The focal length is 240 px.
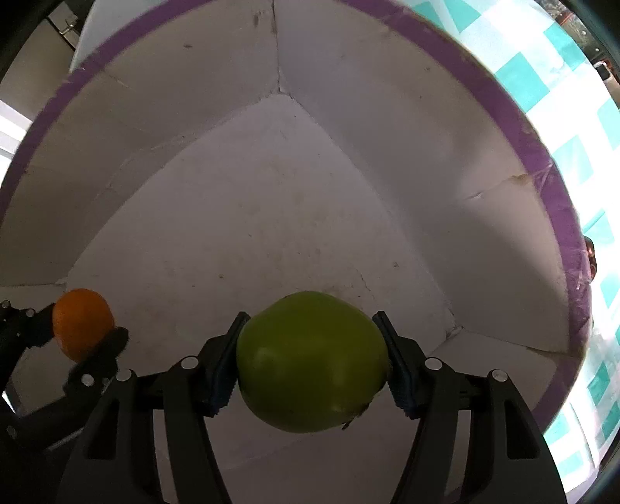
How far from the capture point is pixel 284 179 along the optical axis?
0.154 metres

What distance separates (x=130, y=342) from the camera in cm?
14.3

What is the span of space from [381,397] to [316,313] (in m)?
0.117

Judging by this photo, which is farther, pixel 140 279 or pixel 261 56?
pixel 140 279

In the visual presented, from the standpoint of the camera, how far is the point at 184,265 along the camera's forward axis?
148mm

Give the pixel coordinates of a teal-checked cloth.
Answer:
[581, 116]

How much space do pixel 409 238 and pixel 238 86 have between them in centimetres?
16.7

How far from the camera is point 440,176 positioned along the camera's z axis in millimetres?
101

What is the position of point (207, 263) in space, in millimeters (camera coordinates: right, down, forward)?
(-68, 3, 149)

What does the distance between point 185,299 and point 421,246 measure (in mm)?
165

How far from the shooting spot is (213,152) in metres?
0.153

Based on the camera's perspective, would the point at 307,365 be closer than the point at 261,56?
Yes

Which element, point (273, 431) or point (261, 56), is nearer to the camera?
point (261, 56)

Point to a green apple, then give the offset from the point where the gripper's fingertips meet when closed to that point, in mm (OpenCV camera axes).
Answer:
[312, 360], offset (-1, -4, -58)

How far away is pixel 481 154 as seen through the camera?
7.1 cm

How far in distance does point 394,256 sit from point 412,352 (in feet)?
0.271

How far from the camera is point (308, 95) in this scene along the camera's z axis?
0.149 m

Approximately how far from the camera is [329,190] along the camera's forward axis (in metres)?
0.154

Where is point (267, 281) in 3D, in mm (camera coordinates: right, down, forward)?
(-27, 15, 149)
